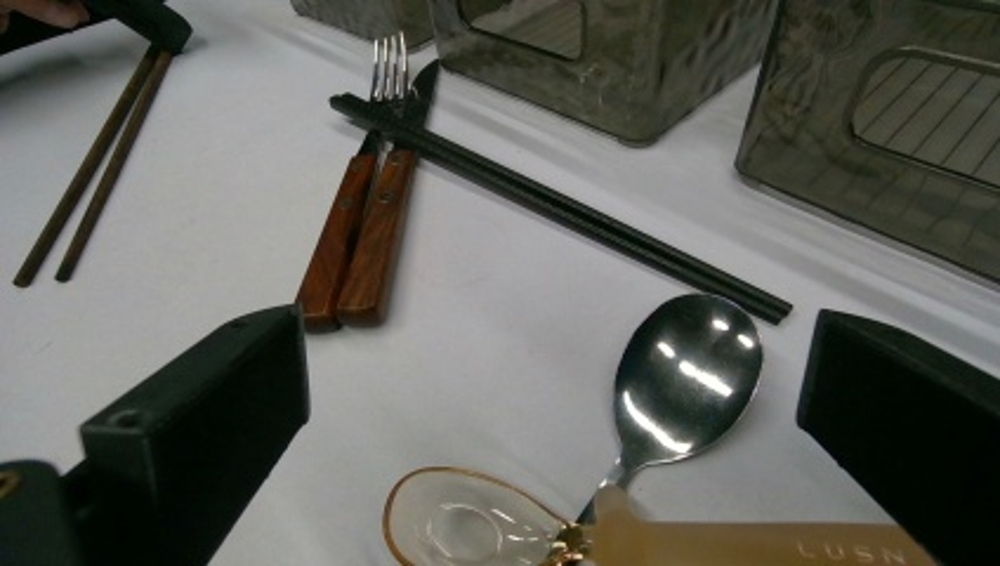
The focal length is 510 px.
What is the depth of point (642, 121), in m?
0.222
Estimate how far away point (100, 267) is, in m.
0.224
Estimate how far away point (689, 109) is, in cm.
23.9
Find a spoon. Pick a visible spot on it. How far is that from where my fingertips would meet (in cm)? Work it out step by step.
Where the fingertips would meet: pixel (540, 313), depth ≈ 11.2 cm
Spoon: pixel (685, 378), depth ≈ 14.1 cm
Ahead = object depth - fingertip depth = 14.1 - 11.2 = 2.9 cm
Right of the fingertips ≈ 4.2 cm
Down from the fingertips ≈ 2.0 cm
Distance = √(ahead² + right² + down²) = √(2.9² + 4.2² + 2.0²) = 5.5 cm
